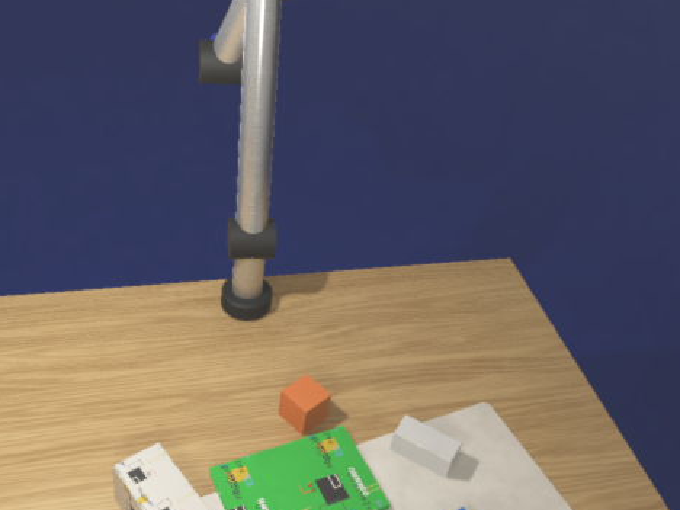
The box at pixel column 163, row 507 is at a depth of 97cm.
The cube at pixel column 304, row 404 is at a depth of 115cm.
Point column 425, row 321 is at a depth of 138cm.
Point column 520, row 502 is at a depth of 113cm.
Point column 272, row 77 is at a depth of 113cm.
